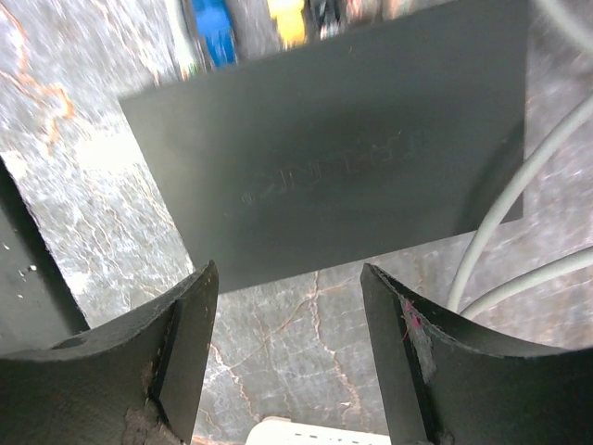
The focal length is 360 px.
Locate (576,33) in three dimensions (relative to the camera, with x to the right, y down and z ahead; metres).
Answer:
(0.126, -0.084, 0.160)

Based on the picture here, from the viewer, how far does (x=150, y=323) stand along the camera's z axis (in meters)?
0.09

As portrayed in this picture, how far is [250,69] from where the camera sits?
0.475 ft

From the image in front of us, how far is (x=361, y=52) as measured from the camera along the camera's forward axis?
0.463 ft

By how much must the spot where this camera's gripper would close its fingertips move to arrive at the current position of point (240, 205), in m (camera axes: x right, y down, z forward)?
(-0.024, -0.029, 0.023)

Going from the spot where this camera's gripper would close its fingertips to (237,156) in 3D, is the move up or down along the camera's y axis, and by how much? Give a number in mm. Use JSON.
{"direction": "up", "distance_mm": 50}

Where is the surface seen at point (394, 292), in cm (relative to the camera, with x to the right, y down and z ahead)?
(3.0, 2.1, 10.9)

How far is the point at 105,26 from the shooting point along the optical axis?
0.490 feet

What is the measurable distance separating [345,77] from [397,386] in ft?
0.37

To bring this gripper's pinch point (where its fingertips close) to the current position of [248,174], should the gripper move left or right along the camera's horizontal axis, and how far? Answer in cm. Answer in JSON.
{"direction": "left", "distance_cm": 1.9}

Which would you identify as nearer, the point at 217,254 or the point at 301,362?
the point at 217,254

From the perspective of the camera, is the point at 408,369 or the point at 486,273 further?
the point at 486,273

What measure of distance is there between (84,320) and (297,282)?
13.1cm

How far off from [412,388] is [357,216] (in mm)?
98

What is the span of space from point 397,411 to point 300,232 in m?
0.10

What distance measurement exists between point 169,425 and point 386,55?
0.475 ft

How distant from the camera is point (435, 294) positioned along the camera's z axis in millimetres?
222

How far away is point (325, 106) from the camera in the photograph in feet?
0.49

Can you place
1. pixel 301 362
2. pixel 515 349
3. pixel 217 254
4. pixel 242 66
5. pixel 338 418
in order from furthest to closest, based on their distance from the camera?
pixel 338 418 > pixel 301 362 > pixel 217 254 > pixel 242 66 > pixel 515 349

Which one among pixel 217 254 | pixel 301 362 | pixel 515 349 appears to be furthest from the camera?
pixel 301 362

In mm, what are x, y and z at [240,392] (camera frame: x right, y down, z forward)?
(-38, 118, 251)

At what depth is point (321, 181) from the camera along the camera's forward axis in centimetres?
16.6

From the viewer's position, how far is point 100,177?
0.18 m

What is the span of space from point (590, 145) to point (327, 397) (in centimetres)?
22.1

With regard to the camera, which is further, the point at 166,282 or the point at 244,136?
the point at 166,282

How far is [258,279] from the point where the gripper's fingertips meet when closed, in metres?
0.05

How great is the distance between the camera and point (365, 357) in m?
0.24
